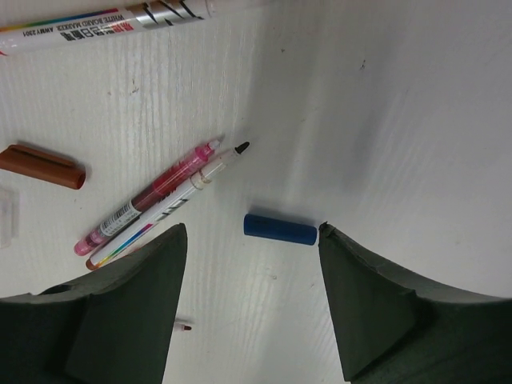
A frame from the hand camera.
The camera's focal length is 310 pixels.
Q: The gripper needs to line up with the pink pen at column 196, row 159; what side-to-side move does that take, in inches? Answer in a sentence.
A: The left/right displacement of the pink pen at column 196, row 159 relative to the tool tip is 1.1 inches left.
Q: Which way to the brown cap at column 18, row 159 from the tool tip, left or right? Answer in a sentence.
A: The lateral correction needed for the brown cap at column 18, row 159 is to the left.
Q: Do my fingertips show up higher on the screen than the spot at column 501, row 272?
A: Yes.
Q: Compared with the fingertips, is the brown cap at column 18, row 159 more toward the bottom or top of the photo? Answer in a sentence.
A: The brown cap at column 18, row 159 is closer to the top edge than the fingertips.
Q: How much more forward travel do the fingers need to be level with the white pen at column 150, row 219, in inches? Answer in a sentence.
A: Only counting the approach direction, the white pen at column 150, row 219 is forward of the fingertip plane by 0.7 inches.
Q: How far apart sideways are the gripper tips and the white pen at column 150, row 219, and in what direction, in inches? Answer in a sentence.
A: Taken left-right from the claw, the white pen at column 150, row 219 is located 2.3 inches left.
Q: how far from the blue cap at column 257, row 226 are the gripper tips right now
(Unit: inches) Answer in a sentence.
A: The blue cap at column 257, row 226 is located 0.9 inches from the end effector's fingertips.
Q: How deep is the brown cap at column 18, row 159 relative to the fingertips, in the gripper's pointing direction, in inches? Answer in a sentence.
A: To be level with the brown cap at column 18, row 159, the gripper must still advance 1.3 inches.
